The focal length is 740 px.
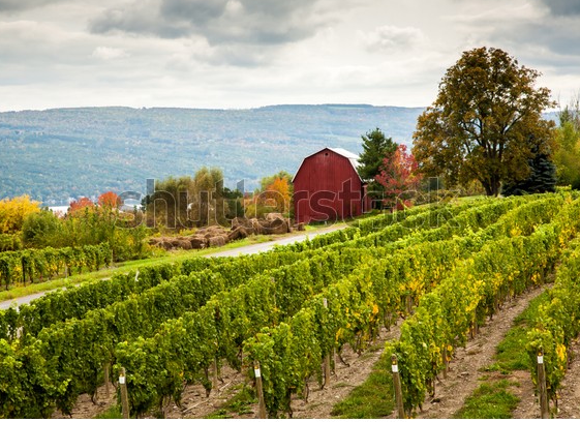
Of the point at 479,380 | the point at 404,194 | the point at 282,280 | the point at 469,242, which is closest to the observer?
the point at 479,380

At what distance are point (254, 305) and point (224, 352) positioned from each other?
6.14 ft

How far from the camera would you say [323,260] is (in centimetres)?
2222

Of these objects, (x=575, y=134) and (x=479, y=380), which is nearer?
(x=479, y=380)

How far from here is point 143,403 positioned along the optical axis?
13332 mm

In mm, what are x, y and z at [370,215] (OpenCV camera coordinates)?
(6390, 370, 58500)

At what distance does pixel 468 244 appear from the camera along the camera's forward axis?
24.3 meters

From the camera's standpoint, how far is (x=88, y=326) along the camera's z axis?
15.4m

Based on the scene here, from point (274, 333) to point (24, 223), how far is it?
32.9 meters

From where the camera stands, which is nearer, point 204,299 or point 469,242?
point 204,299

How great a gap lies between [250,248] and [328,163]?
23242mm

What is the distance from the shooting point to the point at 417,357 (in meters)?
13.2

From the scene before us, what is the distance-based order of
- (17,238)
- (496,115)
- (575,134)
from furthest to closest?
(575,134)
(496,115)
(17,238)

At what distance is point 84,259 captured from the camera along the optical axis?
33.3 meters

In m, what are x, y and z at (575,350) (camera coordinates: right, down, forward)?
(6.41, 3.12, 16.58)

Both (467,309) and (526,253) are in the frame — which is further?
(526,253)

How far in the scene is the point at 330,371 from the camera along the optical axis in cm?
1629

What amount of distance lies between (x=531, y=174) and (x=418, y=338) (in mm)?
43921

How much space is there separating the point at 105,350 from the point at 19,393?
270cm

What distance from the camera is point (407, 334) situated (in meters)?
13.4

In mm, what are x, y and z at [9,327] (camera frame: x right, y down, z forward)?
(-6829, 2835, 17939)

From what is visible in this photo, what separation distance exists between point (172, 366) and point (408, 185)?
48.9 meters

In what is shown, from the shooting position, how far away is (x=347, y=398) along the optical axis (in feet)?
46.5
